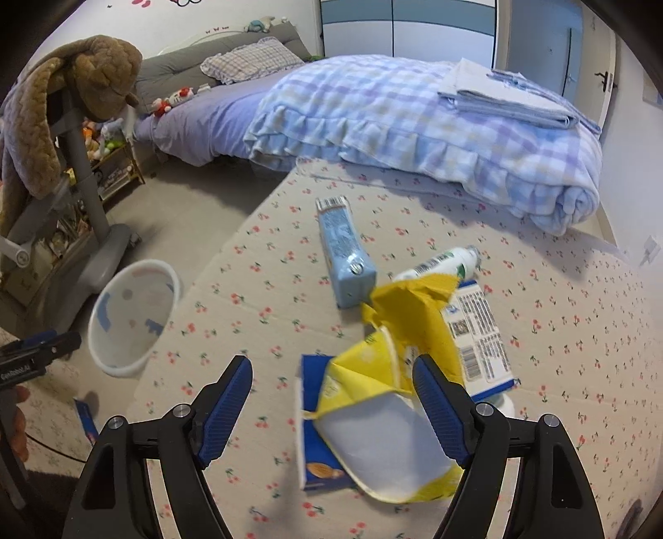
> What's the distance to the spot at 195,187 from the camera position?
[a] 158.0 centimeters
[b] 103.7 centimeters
[b]
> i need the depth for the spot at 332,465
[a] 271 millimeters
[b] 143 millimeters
[b]
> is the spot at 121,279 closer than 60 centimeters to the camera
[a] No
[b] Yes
[b]
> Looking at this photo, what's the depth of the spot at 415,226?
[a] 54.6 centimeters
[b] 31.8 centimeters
[b]
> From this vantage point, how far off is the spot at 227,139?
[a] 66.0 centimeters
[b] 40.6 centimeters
[a]
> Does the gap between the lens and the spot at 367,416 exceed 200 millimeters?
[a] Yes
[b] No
[b]
